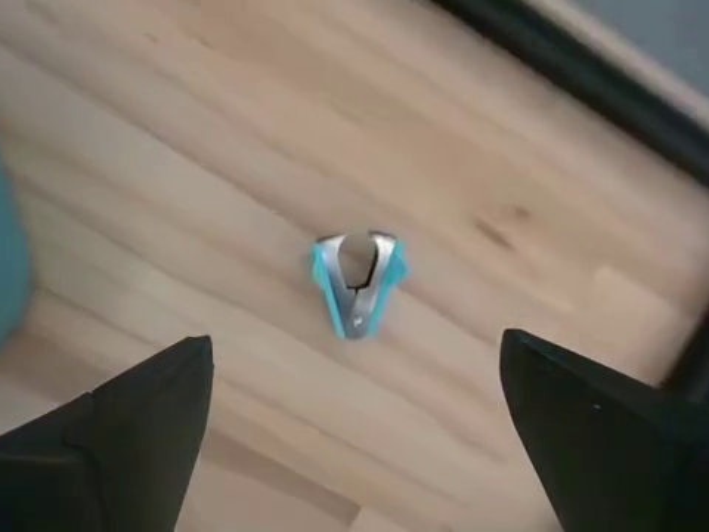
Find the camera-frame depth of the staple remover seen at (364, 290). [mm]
I'd say 245 mm.
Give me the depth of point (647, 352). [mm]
Point (647, 352) sits about 287 mm away.
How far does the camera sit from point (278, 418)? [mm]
254 mm from the camera.
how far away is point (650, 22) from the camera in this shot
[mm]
About 273 mm.
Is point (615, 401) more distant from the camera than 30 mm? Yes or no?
Yes.
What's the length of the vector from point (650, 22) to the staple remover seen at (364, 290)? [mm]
Looks like 214 mm.
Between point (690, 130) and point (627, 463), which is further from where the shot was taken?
I think point (690, 130).
